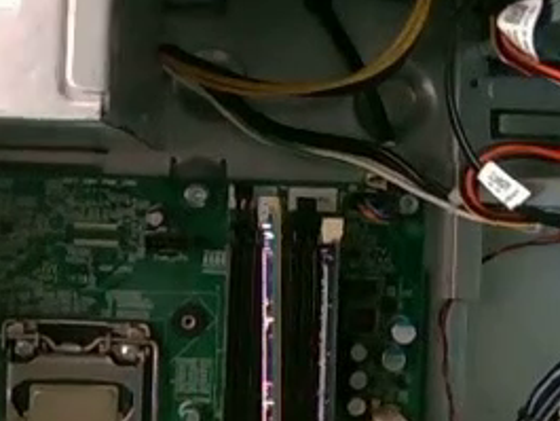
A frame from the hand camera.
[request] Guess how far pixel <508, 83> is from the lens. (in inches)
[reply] About 11.7 in
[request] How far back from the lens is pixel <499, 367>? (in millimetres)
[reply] About 311 mm
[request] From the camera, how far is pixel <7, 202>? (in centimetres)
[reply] About 28.2 cm
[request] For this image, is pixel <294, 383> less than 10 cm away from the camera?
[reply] No
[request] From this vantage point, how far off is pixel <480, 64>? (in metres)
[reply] About 0.297 m
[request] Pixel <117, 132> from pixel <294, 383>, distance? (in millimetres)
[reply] About 129 mm
